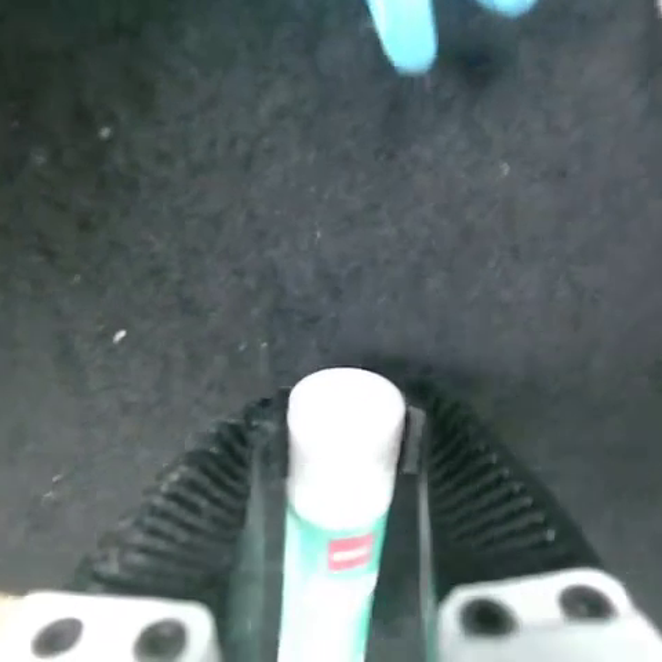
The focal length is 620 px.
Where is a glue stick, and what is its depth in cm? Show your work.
Location: (345, 410)
Edge pixels: (286, 513), (386, 517)
Size in pixels = sqrt((386 - 286)^2 + (517 - 513)^2) = 100 px
True size ≈ 2.0 cm
Distance = focal length * true size / size in pixels = 620 * 2.0 / 100 = 12.4 cm
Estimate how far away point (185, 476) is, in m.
0.103
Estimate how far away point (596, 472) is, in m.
0.151
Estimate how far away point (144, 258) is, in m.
0.127
